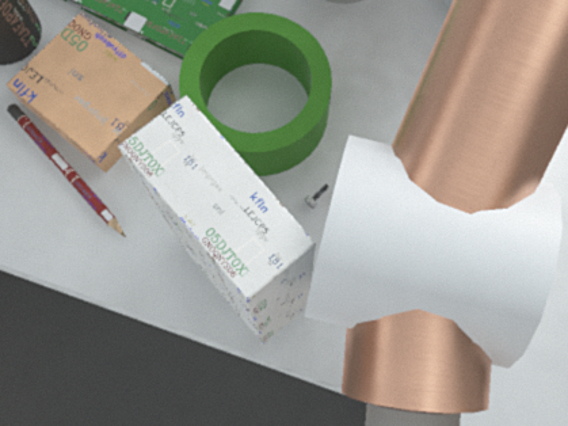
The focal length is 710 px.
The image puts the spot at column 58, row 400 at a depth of 132 centimetres.
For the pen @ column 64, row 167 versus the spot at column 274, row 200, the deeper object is the pen @ column 64, row 167.
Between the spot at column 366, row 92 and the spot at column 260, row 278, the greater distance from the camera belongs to the spot at column 366, row 92.
